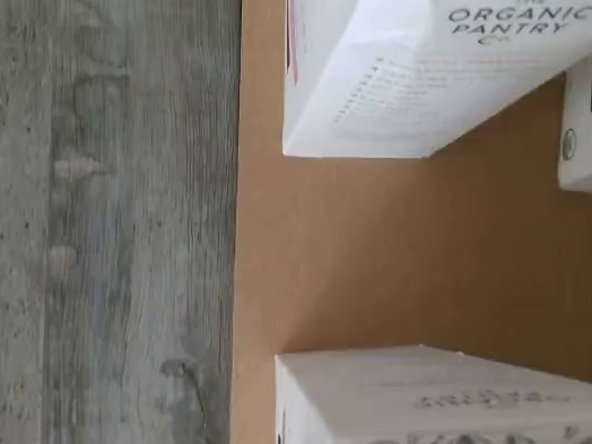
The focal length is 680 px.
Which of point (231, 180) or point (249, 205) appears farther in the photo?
point (231, 180)

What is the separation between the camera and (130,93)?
1.192 ft

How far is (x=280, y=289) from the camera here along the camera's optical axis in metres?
0.293

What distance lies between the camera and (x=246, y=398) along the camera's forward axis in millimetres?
287

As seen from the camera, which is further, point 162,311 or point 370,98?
point 162,311

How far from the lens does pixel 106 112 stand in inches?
14.20

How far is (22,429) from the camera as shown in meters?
0.340

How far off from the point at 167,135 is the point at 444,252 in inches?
6.29

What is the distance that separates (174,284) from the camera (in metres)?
0.357

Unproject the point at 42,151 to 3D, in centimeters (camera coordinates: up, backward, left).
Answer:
(3.6, -35.4, 13.0)

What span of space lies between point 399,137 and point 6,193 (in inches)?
8.16

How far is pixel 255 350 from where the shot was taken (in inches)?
11.41

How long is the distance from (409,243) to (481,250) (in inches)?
1.28

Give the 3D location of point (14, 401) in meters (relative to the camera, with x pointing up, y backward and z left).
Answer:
(-0.088, -0.341, 0.139)

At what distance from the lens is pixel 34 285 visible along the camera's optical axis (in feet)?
1.140

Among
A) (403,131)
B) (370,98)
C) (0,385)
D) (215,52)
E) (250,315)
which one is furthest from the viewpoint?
(215,52)

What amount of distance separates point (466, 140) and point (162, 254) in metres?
0.164

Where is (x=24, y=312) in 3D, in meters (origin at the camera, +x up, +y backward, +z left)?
(-0.045, -0.346, 0.136)

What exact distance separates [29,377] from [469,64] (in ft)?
0.894

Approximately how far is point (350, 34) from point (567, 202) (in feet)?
0.620

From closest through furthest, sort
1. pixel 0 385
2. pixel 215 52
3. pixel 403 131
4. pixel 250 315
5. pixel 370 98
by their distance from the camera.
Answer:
pixel 370 98 → pixel 403 131 → pixel 250 315 → pixel 0 385 → pixel 215 52

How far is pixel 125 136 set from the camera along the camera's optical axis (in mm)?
361
